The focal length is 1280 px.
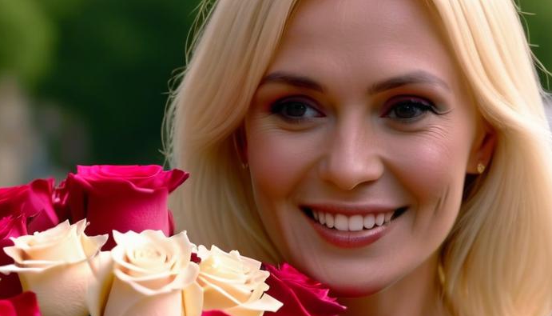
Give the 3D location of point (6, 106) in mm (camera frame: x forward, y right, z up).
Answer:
(38708, -7944, 1521)

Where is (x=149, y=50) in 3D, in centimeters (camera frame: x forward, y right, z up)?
(3081, -298, 255)

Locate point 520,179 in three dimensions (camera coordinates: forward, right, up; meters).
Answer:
(2.69, 0.52, -0.05)

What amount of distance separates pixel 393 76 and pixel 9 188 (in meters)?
0.74

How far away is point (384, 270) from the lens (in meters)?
2.42

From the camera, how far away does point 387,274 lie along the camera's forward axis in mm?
2427

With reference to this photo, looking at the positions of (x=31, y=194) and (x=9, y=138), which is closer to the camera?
(x=31, y=194)

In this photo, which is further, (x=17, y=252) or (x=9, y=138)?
(x=9, y=138)

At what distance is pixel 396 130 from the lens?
2397mm

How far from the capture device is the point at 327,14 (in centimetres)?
241

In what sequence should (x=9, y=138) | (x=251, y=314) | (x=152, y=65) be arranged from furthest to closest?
(x=9, y=138)
(x=152, y=65)
(x=251, y=314)

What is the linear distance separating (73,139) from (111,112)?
568cm

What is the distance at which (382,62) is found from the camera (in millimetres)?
2352

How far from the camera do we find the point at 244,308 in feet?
5.33

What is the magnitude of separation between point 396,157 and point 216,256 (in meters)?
0.75

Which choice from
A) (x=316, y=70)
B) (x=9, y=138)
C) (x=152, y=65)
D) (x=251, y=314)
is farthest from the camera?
(x=9, y=138)

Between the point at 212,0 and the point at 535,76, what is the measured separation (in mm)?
859

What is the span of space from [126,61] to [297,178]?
93.5ft

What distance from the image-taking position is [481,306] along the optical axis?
2735 millimetres

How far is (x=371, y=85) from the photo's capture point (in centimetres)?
235

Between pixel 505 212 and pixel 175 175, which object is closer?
pixel 175 175

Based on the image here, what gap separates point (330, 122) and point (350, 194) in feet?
0.47

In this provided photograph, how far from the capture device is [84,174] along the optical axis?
1856 mm
